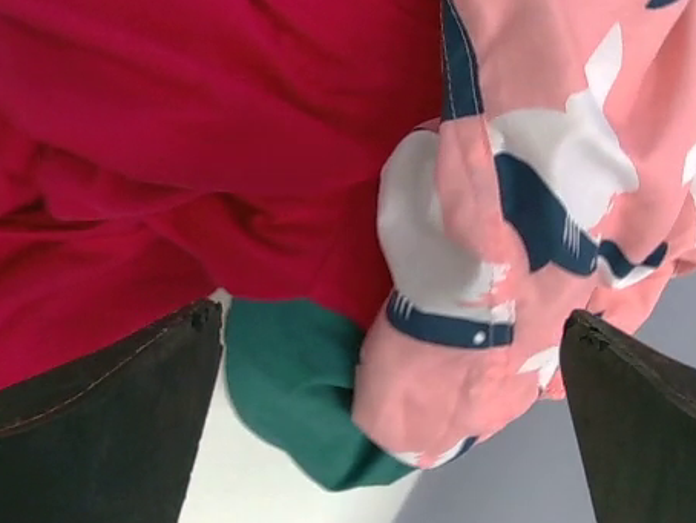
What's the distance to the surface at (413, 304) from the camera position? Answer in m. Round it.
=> Maybe 0.20 meters.
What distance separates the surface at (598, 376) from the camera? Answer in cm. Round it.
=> 11 centimeters or so.
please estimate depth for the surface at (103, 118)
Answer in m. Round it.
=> That's 0.18 meters.
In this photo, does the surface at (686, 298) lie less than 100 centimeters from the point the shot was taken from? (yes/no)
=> yes
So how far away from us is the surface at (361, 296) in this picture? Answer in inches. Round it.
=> That's 9 inches.
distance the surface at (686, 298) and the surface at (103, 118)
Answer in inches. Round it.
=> Roughly 20 inches in a straight line.
